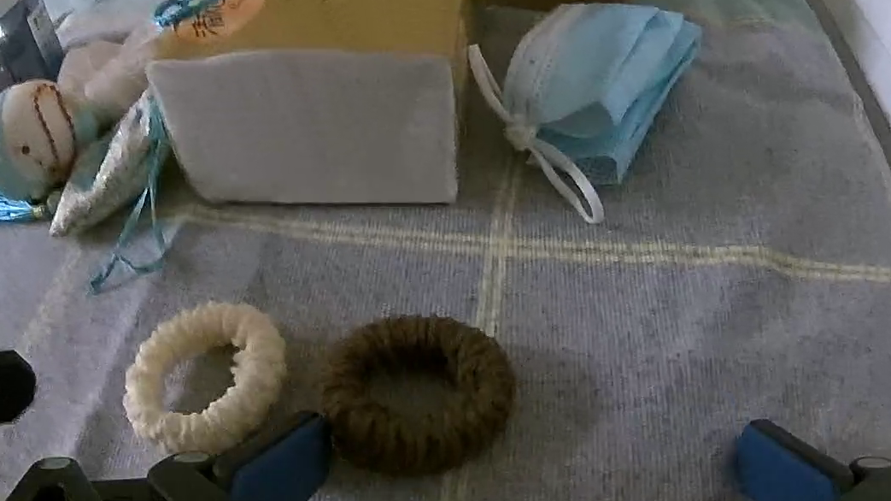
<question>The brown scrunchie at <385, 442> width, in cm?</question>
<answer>roughly 4.6cm</answer>
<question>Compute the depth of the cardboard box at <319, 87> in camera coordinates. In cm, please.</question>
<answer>roughly 16.7cm</answer>
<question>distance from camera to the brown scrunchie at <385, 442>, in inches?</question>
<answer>roughly 5.5in</answer>
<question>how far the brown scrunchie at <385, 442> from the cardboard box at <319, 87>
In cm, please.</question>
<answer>roughly 9.9cm</answer>
